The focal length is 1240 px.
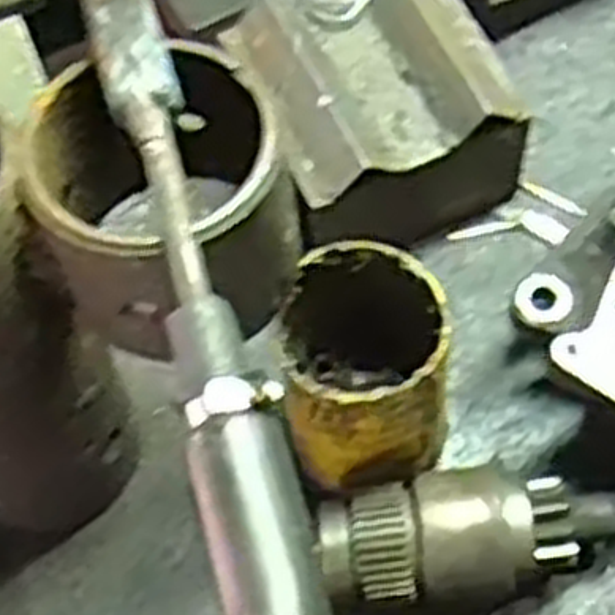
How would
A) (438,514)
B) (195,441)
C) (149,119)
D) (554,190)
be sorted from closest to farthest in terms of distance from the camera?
1. (195,441)
2. (149,119)
3. (438,514)
4. (554,190)

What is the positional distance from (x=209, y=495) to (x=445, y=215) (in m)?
0.322

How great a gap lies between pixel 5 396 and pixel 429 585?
7.81 inches

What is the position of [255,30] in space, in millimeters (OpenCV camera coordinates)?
(-25, -137, 621)

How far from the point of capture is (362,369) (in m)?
0.599

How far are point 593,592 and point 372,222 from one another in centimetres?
20.6

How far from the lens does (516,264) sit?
66.8cm

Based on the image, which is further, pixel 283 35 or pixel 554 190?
pixel 554 190

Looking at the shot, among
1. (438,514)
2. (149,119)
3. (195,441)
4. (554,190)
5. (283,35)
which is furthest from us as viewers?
(554,190)

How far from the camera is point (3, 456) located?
1.693 feet

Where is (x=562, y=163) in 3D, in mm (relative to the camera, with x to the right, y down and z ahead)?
(143, -81, 693)

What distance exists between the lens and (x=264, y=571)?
1.095 feet

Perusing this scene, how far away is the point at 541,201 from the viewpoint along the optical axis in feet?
2.202

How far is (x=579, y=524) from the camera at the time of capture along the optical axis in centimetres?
53.5

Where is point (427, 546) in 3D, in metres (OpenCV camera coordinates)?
(0.052, 0.103, 0.530)

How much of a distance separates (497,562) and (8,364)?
22.4 centimetres

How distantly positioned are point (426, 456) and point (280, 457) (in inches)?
9.29

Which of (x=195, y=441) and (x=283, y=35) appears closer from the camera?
(x=195, y=441)

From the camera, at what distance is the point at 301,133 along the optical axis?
1.974ft

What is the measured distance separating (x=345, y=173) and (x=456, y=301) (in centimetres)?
10.5

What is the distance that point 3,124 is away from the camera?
0.422 m

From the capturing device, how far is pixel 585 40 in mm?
728

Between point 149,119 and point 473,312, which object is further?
point 473,312
